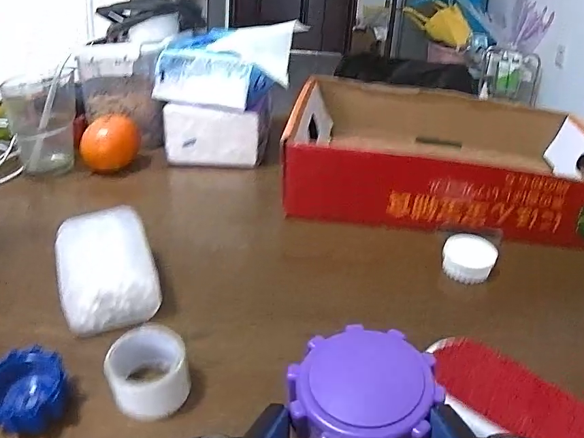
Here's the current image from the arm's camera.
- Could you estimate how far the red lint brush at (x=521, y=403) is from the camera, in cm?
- 24.8 cm
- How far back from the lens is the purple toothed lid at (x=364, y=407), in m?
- 0.152 m
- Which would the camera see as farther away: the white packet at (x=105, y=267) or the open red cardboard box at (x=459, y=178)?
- the open red cardboard box
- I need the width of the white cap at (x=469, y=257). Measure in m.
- 0.042 m
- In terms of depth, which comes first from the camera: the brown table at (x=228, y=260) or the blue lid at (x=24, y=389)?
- the blue lid
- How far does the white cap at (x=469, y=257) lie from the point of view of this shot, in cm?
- 38.1 cm
